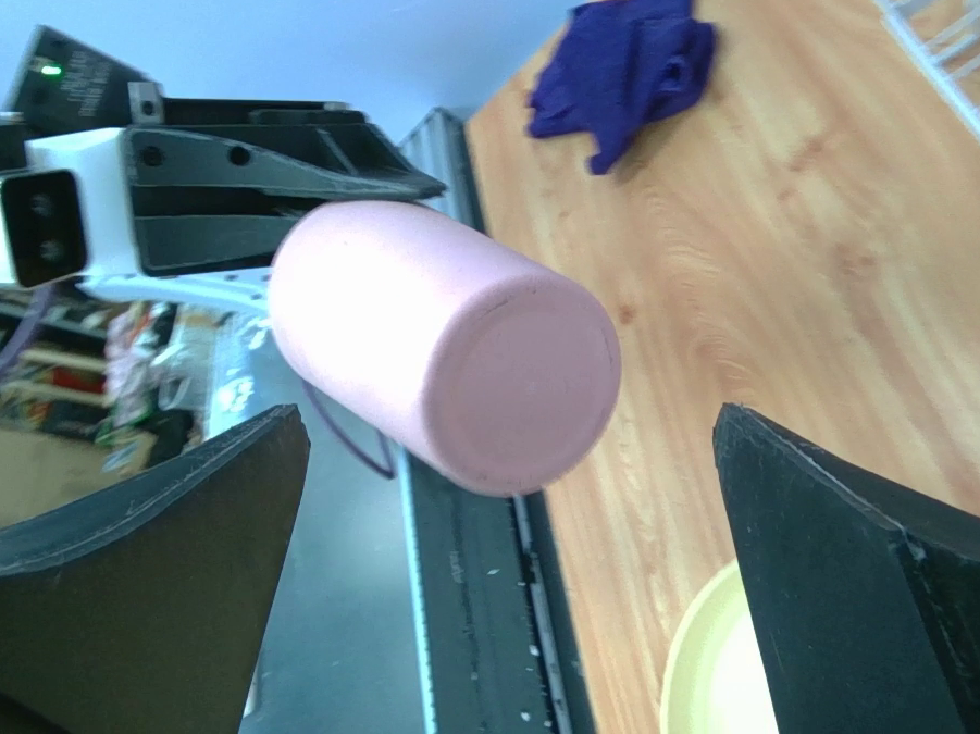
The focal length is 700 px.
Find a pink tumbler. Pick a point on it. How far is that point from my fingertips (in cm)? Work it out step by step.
Where the fingertips would meet: pixel (508, 421), depth: about 14.9 cm
Pink tumbler: pixel (449, 338), depth: about 16.9 cm
Forward = object depth - fingertip depth = 16.9 - 14.9 = 2.0 cm
Right of the fingertips: about -1.4 cm
Down from the fingertips: about -1.7 cm
Distance = sqrt(forward^2 + right^2 + down^2) = sqrt(2.0^2 + (-1.4)^2 + (-1.7)^2) = 3.0 cm
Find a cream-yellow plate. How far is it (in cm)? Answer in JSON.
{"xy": [716, 699], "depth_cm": 38.8}
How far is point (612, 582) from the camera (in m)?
0.479
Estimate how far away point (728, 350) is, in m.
0.466
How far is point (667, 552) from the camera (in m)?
0.456
